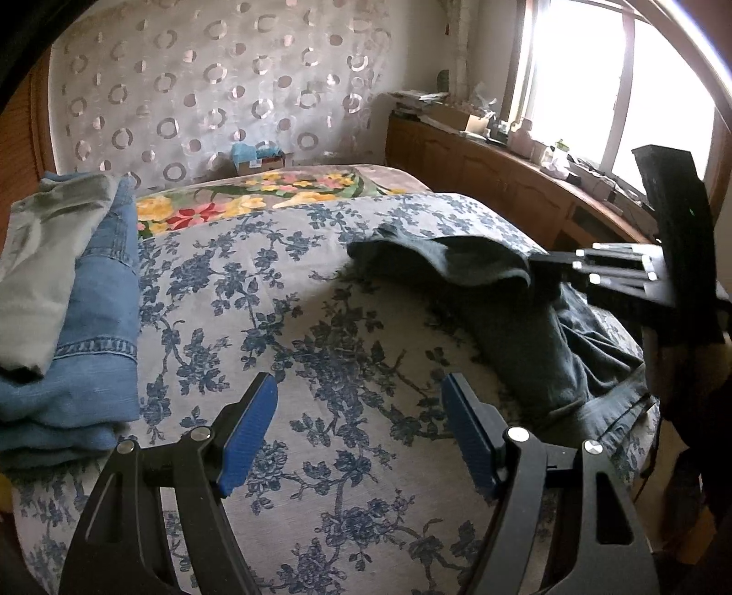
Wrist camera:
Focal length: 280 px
[request] Can you tell how far the spot at pixel (146, 332) is from the camera? Answer in m.
[reply] 0.180
[request] Estimate the distance from the camera to the spot at pixel (494, 202). Answer in m.
[reply] 1.321
[request] Could you tell me how far apart the spot at pixel (146, 332) and the spot at pixel (333, 514) really are? Answer in m.
[reply] 0.190
